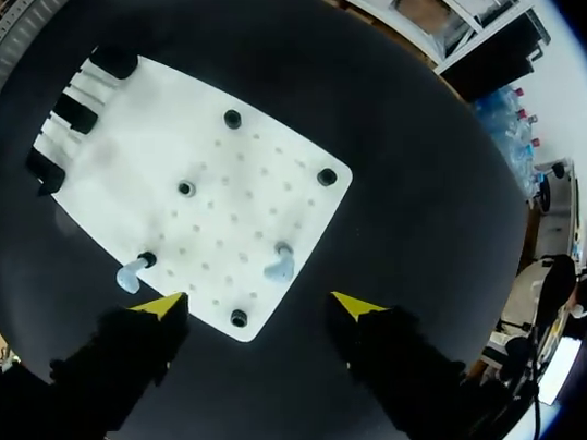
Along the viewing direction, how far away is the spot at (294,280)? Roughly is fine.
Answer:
Approximately 0.17m
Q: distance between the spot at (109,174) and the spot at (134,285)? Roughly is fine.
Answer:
Approximately 0.09m
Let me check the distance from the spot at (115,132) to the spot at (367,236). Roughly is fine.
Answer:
Approximately 0.23m
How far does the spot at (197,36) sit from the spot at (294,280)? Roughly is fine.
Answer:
Approximately 0.24m
